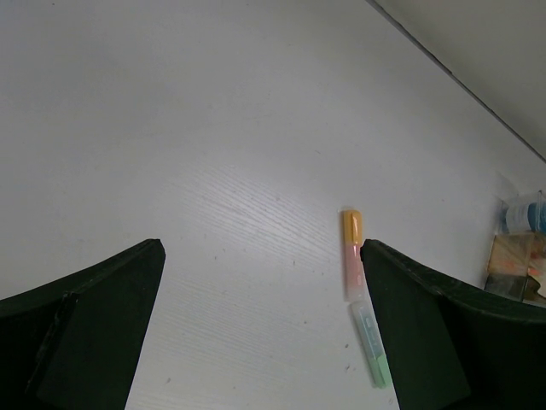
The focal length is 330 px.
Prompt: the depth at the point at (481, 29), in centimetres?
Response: Roughly 51.8 cm.

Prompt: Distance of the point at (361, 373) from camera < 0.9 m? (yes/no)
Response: Yes.

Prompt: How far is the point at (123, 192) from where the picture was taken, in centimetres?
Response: Roughly 32.6 cm.

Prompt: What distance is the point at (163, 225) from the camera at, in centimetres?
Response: Roughly 33.9 cm.

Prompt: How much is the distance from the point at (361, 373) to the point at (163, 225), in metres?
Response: Roughly 0.311 m.

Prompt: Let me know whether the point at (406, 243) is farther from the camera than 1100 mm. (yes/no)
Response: No.

